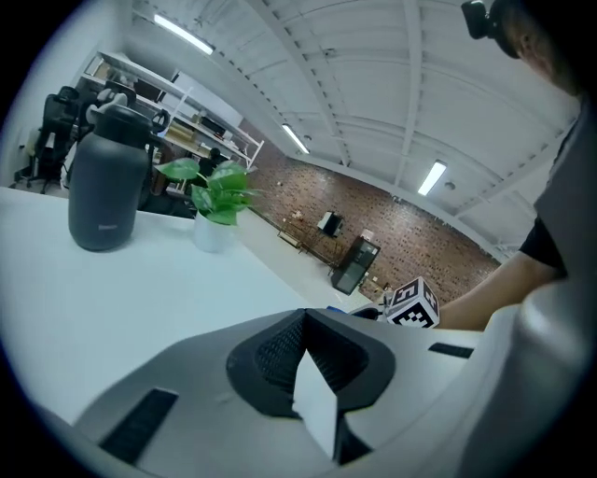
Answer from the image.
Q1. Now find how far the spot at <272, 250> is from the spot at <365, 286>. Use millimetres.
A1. 2395 millimetres

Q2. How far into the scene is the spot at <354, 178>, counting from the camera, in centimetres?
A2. 366 centimetres

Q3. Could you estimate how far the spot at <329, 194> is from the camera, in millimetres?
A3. 3899 millimetres

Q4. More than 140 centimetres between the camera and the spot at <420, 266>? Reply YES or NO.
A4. YES

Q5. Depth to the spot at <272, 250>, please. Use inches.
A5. 112 inches

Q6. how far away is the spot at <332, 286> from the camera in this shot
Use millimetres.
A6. 2809 millimetres

